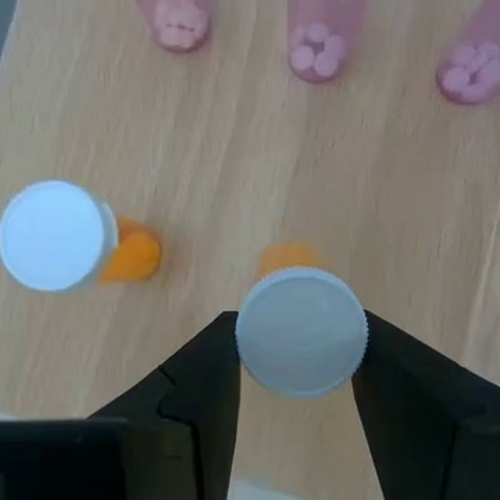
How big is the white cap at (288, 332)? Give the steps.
Actual size ≈ 2.7 cm
Opposite edges: (235, 332), (367, 332)
Size in pixels = 367 - 235 = 132 px
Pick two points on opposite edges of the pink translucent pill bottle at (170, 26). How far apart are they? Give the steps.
Actual size ≈ 2.2 cm
Opposite edges: (149, 26), (209, 26)
Size in pixels = 209 - 149 = 60 px
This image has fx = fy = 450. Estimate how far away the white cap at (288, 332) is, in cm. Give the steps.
Distance from the camera = focal length · actual size / size in pixels = 450 · 2.7 / 132 = 9.2 cm
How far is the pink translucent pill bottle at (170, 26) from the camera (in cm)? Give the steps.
Distance from the camera = focal length · actual size / size in pixels = 450 · 2.2 / 60 = 16.5 cm
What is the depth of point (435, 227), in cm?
16.1
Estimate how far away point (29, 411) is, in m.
0.164
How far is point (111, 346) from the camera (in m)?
0.164
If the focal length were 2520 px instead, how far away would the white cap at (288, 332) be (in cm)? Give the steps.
Distance from the camera = focal length · actual size / size in pixels = 2520 · 2.7 / 132 = 51.5 cm
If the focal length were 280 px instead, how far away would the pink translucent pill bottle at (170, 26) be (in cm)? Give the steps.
Distance from the camera = focal length · actual size / size in pixels = 280 · 2.2 / 60 = 10.3 cm
